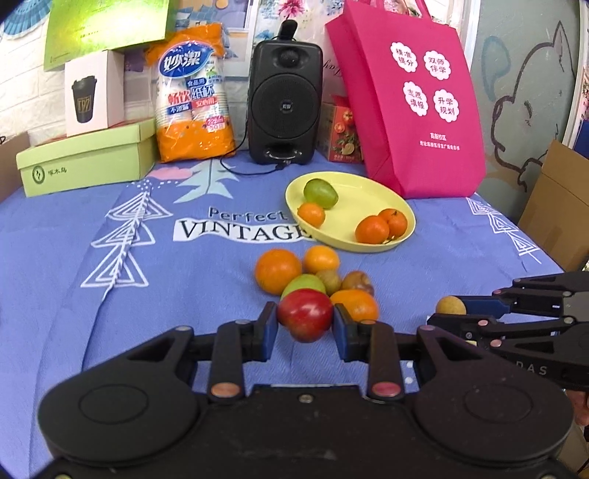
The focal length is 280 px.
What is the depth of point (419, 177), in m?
0.44
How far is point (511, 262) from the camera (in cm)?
33.6
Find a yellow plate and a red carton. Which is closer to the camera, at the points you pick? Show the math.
Yellow plate: at (363, 196), depth: about 42.8 cm
Red carton: at (338, 143), depth: about 50.7 cm
Comparison: 42.8 < 50.7
Closer to the camera: yellow plate
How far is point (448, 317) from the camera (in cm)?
17.1
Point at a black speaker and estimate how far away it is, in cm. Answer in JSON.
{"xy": [287, 70], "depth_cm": 39.9}
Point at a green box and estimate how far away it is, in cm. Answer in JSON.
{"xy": [117, 153], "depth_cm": 35.2}
